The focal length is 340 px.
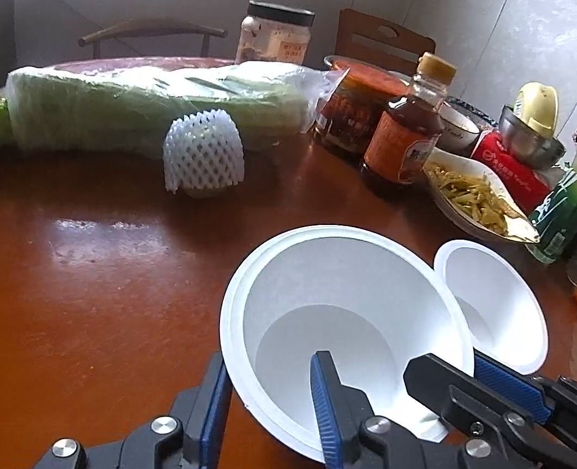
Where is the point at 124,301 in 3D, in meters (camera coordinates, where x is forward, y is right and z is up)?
(0.184, -0.100, -0.039)

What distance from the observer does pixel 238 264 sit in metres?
0.227

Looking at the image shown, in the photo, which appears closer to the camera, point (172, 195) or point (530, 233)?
point (172, 195)

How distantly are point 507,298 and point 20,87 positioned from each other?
44.2cm

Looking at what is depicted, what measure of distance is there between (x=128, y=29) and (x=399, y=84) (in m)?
0.988

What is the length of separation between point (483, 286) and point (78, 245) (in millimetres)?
305

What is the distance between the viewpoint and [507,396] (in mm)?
109

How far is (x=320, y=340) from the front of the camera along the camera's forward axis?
0.537 ft

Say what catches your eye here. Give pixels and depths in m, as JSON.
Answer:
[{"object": "bagged cabbage", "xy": [148, 112], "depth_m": 0.238}, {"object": "foam-netted fruit", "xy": [202, 155], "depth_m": 0.227}]

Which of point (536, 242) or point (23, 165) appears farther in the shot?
point (536, 242)

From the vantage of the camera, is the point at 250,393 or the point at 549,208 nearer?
the point at 250,393

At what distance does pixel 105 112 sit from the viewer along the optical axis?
23.3 centimetres

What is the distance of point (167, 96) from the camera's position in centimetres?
24.2

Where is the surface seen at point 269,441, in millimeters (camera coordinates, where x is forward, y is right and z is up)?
(149, -9, -106)

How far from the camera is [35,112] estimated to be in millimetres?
216

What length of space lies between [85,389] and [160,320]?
6.2 cm

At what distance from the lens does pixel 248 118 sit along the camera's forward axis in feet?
0.886

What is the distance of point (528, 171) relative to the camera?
0.387m
